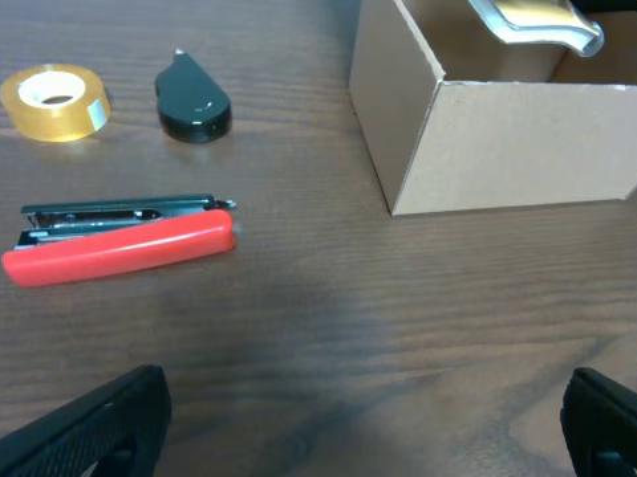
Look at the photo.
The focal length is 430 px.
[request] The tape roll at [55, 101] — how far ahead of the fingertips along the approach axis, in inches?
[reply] 8.1in along the approach axis.
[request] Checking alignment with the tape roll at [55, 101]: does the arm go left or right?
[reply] The answer is left.
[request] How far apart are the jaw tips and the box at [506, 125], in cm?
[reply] Around 17.8cm to the box at [506, 125].
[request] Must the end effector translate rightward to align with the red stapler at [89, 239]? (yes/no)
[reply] no
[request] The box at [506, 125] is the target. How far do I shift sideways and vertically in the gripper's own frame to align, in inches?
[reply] Move the gripper 3.0in to the right and 1.1in up.
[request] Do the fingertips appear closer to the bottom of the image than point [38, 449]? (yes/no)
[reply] No.
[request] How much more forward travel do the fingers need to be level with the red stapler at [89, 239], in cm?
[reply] Approx. 11.5cm.
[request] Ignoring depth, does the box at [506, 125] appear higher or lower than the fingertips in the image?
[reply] The box at [506, 125] is higher in the image.
